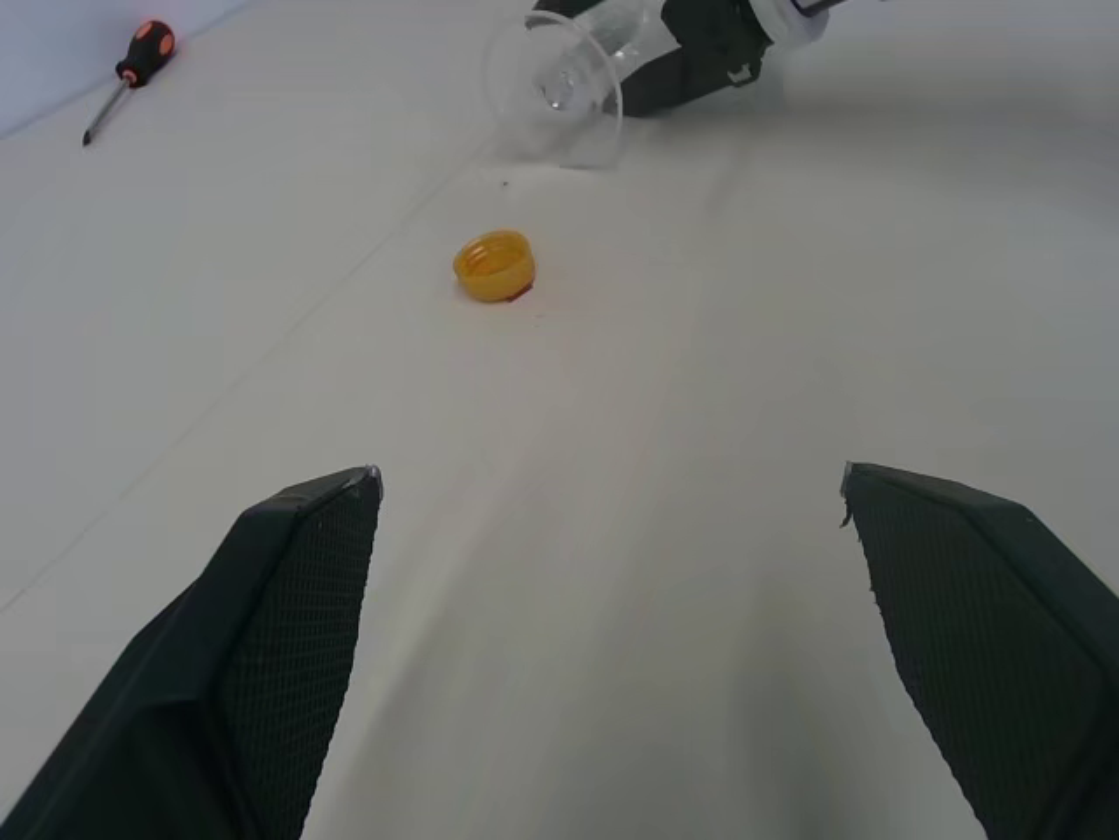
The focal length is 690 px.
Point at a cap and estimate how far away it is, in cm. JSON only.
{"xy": [495, 266], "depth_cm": 28.5}
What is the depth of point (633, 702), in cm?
16.2
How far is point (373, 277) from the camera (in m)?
0.297
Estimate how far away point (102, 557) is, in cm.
21.7
